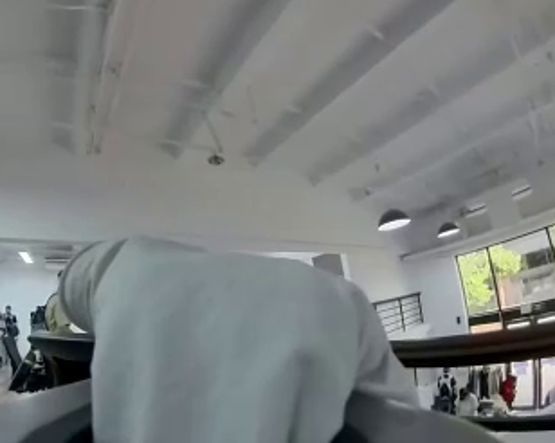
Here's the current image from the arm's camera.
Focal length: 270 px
Question: Give me the difference in range between point column 339, row 171 and point column 44, row 6, the first being farther.
Answer: 3.69 metres

Question: How much distance separates the camera from point column 22, row 67?
Answer: 1.75 metres

Question: More than 7 metres between the camera and point column 379, row 108? (yes/no)
Answer: no

Question: What's the distance from my viewpoint to point column 321, row 236?
Answer: 5.34 metres

Question: How far away does point column 395, row 301 sit from the point where this was shot?
Answer: 6.36 metres

Question: I'd like the distance from the camera to point column 352, row 128.
Answer: 4.32 metres

